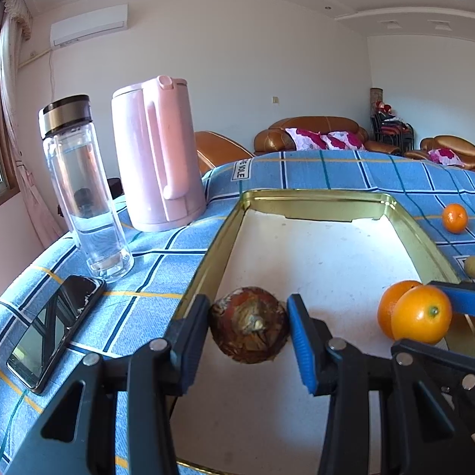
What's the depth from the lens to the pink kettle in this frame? 26.4 cm
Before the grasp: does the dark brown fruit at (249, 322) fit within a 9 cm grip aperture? Yes
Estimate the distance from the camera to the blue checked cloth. 19.2 cm
